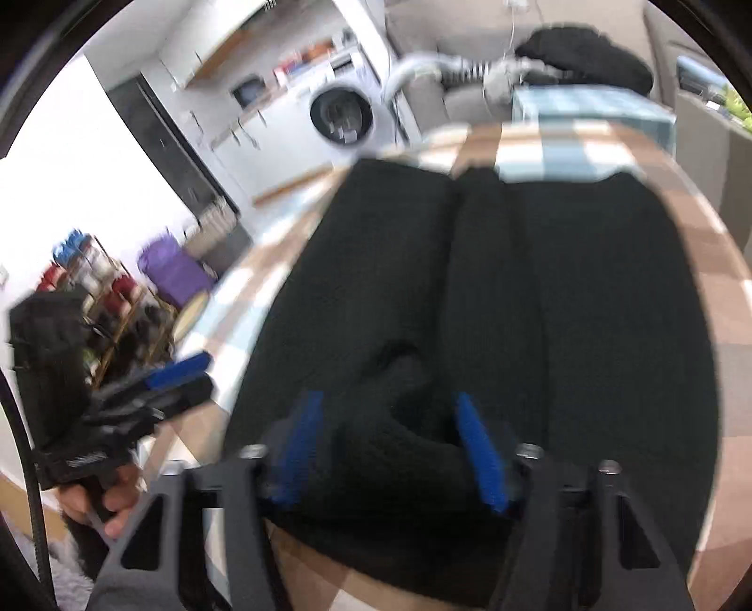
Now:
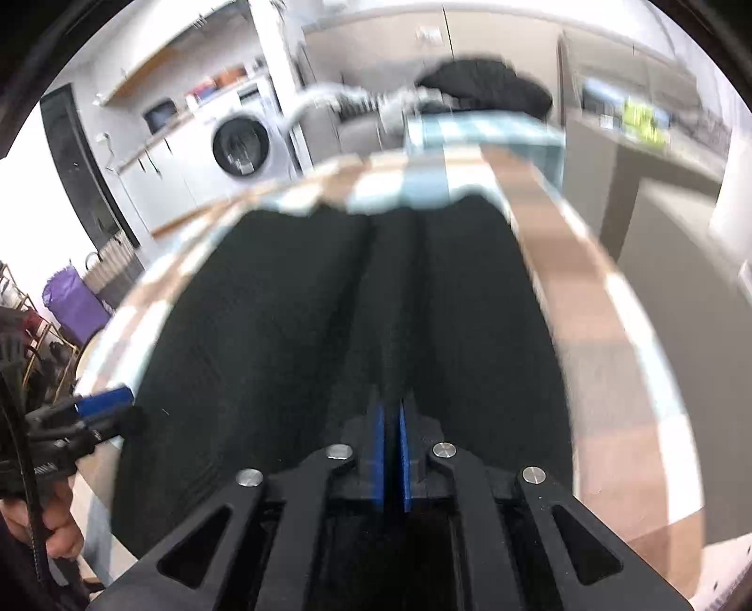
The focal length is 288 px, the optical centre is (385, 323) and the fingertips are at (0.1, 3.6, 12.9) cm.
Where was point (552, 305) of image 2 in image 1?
[707, 298]
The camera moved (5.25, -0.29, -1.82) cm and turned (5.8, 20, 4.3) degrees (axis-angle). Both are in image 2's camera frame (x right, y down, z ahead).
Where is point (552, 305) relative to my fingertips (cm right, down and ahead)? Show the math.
Match in image 1: (707, 298)
Lens distortion: too large to triangulate
Estimated depth: about 20.6 cm
Right of the camera: about 13.6 cm
Down from the camera: about -1.5 cm
Offset = (right, down, depth) - fingertips = (13.6, -1.5, 20.6) - (0.1, 3.6, 12.9) = (13.5, -5.1, 7.7) cm
Is that point where the fingertips would close? no
